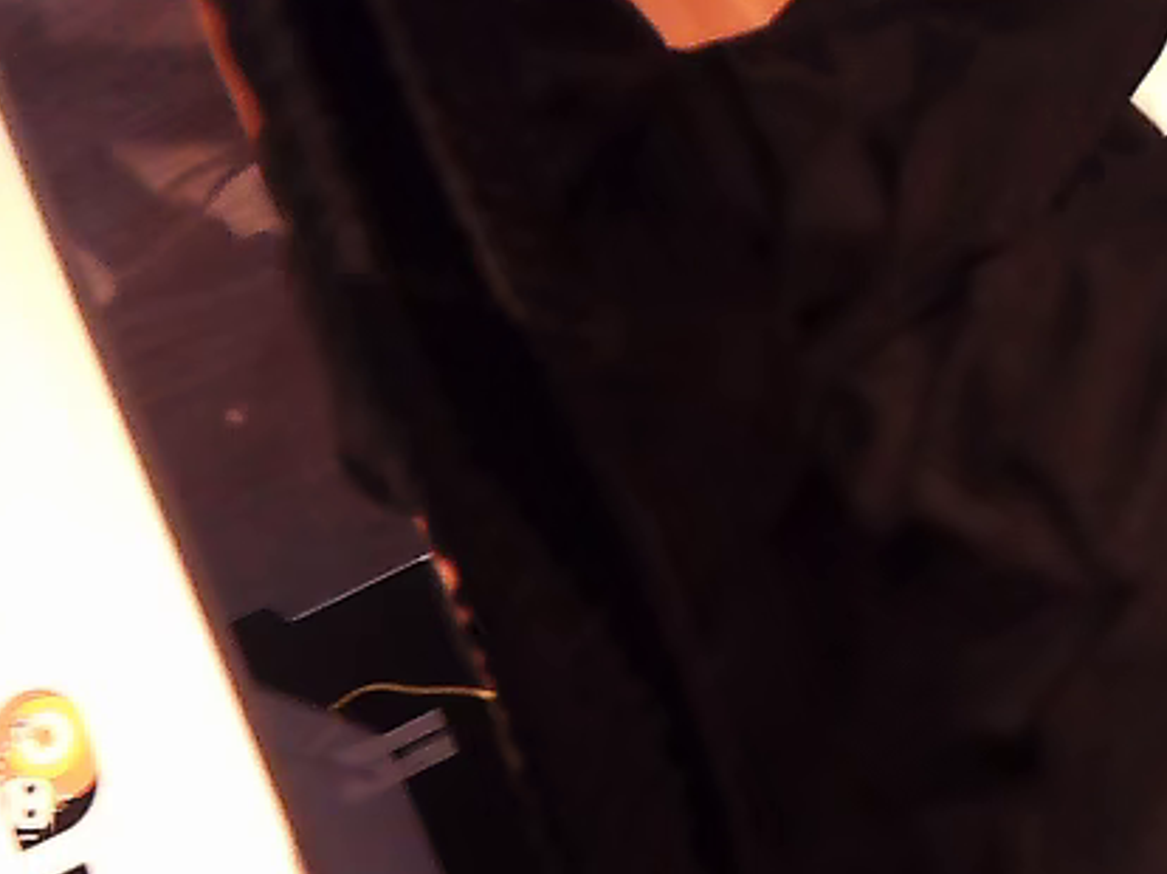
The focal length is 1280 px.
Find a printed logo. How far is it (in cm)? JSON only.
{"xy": [43, 759], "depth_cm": 41.3}
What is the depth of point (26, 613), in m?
0.42
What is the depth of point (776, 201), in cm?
36.1
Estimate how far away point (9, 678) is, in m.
0.42
